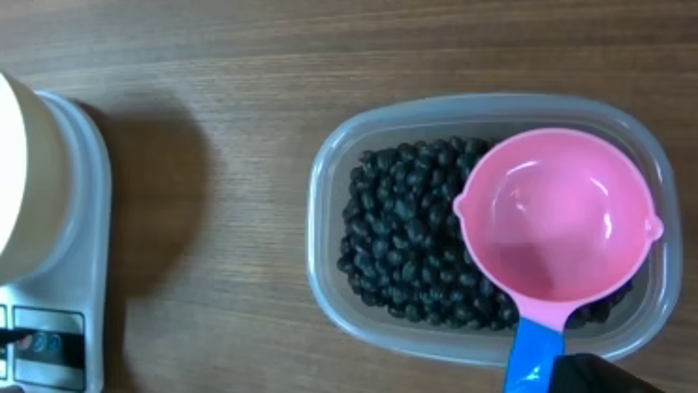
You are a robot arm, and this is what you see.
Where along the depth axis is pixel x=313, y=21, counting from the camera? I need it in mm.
398 mm
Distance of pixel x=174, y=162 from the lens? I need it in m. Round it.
0.42 m
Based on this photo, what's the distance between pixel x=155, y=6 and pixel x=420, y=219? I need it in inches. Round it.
10 in
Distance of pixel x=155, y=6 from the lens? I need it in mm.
434 mm
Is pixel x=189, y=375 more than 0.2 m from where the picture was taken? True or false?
true
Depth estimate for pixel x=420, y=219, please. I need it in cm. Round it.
31 cm
